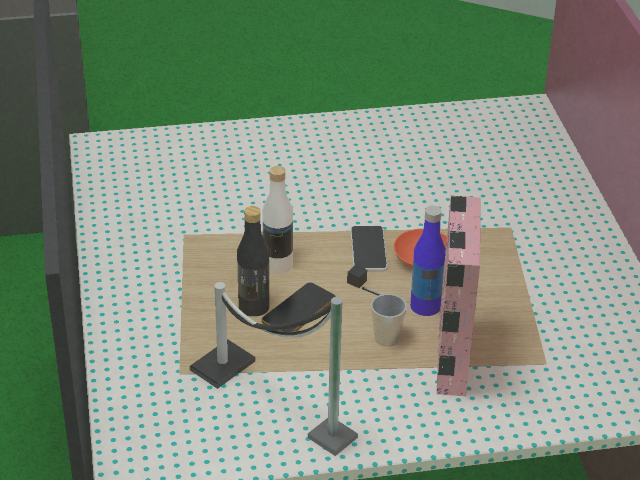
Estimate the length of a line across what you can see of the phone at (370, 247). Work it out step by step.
Physical size ≈ 6.7 cm
Opposite edges: (352, 249), (385, 247)
Size in the image = √((385 - 352)² + (249 - 247)²) = 33 px
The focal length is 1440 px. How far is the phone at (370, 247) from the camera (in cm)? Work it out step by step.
Depth = focal length · physical size / size in the image = 1440 · 6.7 / 33 = 292.4 cm
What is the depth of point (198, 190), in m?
3.07
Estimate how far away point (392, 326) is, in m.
2.65
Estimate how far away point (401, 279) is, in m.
2.84
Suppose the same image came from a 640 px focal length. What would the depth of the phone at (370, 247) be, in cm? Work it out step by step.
Depth = focal length · physical size / size in the image = 640 · 6.7 / 33 = 129.9 cm
